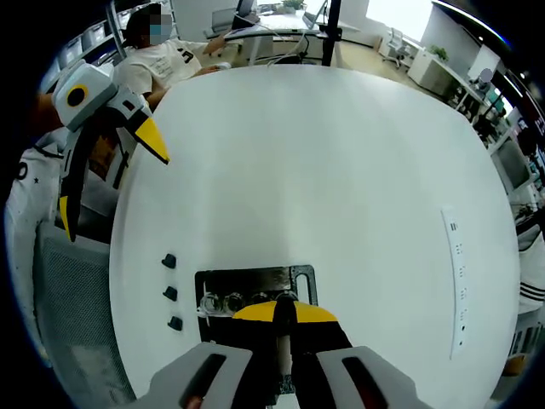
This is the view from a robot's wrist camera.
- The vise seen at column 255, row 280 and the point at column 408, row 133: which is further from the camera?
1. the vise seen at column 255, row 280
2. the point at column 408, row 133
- 2
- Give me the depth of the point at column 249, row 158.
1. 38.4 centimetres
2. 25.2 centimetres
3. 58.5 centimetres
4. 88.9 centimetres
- 2
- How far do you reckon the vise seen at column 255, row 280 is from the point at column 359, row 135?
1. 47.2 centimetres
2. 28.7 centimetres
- 2
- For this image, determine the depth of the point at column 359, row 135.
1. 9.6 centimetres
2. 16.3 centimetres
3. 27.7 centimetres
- 3
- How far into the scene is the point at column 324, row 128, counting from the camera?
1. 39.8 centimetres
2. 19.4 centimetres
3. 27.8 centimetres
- 3
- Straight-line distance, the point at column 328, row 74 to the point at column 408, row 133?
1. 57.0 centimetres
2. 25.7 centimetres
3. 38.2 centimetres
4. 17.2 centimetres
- 2
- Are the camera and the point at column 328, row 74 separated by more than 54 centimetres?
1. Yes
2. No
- 2
